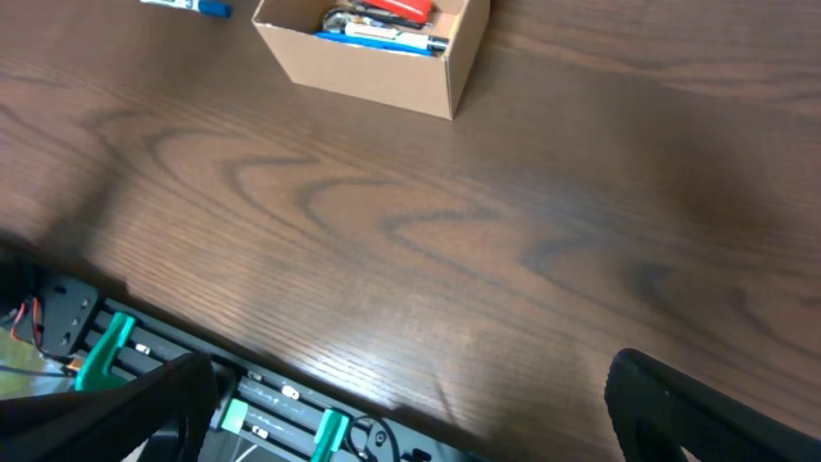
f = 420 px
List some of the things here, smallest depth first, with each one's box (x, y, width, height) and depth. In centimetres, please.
1. cardboard box: [253, 0, 237, 119]; 38.1 cm
2. white pen: [344, 22, 105, 29]; 43.5 cm

